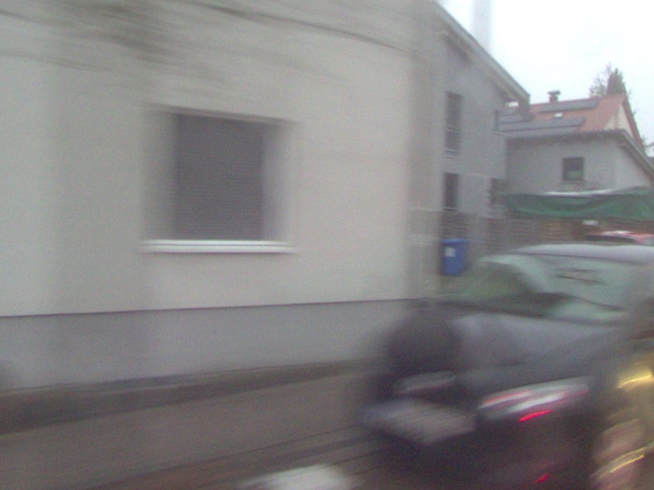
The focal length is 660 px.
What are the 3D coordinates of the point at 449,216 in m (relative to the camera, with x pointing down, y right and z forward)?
(-0.88, 3.88, 21.05)

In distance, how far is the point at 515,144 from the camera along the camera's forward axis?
29.8m

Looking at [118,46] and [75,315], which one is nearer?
[118,46]

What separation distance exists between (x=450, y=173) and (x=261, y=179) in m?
19.0

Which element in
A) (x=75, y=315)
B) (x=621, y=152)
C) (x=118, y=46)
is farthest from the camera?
(x=621, y=152)

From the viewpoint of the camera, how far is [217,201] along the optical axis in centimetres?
671

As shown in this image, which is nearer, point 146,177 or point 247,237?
point 146,177

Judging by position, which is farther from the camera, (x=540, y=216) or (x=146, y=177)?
(x=540, y=216)

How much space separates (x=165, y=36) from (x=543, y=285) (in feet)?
14.7

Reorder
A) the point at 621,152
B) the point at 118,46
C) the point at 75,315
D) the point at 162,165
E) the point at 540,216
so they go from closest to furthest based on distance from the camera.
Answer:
the point at 118,46, the point at 75,315, the point at 162,165, the point at 540,216, the point at 621,152

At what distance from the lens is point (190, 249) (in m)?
6.40

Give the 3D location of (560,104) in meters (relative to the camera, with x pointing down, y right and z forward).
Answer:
(-8.75, 15.03, 43.07)

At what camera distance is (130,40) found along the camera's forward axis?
96.2 inches

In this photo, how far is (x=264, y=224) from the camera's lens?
701 centimetres

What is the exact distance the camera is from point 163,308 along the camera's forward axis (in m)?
6.30

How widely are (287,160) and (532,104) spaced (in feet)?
135

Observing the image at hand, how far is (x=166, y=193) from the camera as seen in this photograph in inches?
252

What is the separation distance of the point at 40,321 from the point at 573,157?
85.5 feet

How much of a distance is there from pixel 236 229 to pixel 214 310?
842 mm

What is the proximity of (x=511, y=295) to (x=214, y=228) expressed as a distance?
2961 mm

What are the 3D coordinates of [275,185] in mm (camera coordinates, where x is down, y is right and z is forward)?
(-616, -559, 7040)

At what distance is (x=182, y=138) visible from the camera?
6459 millimetres

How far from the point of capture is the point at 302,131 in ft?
23.1
